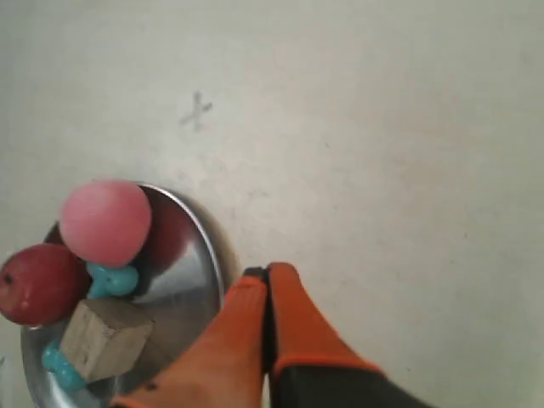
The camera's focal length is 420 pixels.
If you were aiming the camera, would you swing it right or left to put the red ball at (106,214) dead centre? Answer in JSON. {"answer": "left"}
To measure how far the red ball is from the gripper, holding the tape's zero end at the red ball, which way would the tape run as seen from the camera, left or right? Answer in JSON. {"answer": "right"}
